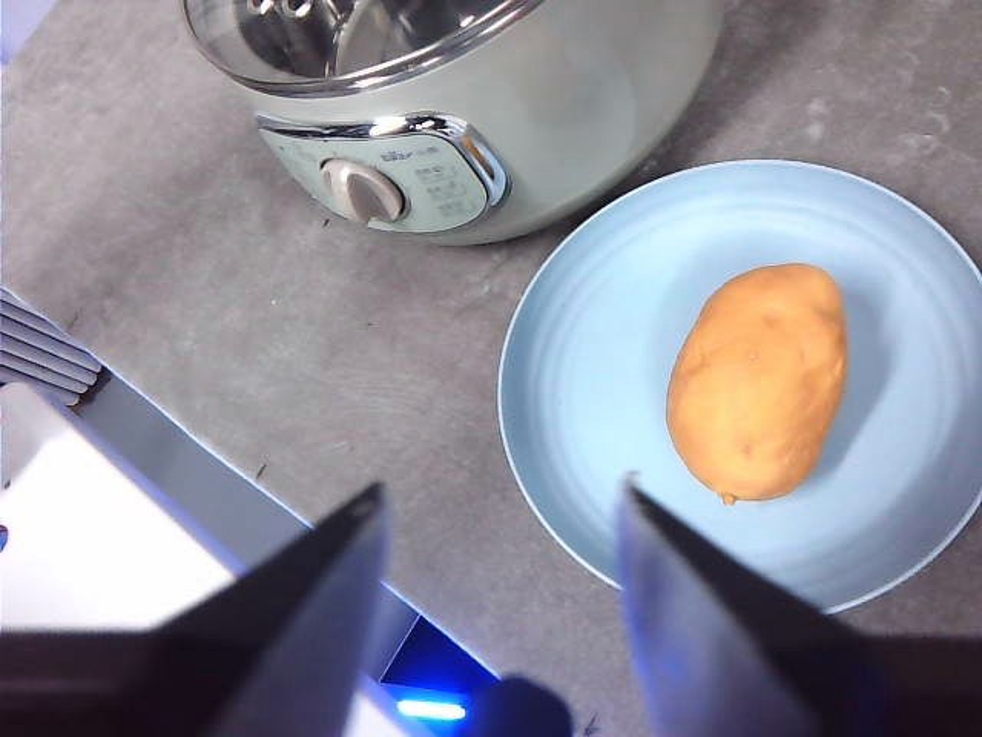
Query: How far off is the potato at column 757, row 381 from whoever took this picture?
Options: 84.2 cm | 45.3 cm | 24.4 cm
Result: 24.4 cm
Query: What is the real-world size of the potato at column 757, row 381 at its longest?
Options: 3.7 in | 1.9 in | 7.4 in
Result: 3.7 in
